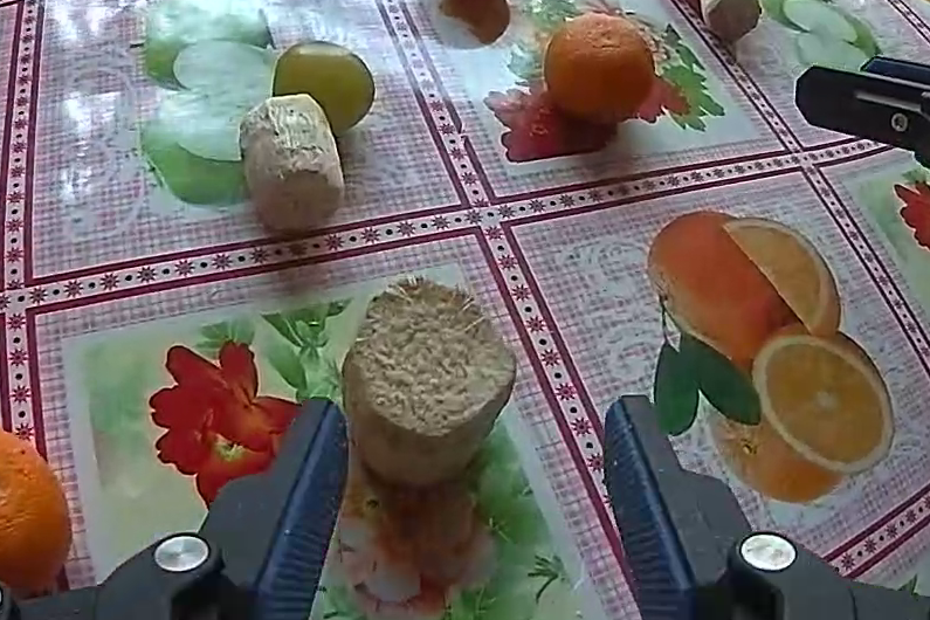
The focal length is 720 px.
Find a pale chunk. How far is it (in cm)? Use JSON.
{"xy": [427, 373], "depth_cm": 13.4}
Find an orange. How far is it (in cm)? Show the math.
Pixel: (597, 67)
Opposite edges: (544, 68), (653, 68)
Span in the image = 653 - 544 = 109 px
Real span: about 3.3 cm
Distance from the camera = focal length * real span / span in the image = 720 * 3.3 / 109 = 21.8 cm
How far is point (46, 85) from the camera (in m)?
0.188
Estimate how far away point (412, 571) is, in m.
0.135
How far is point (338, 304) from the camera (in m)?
0.168
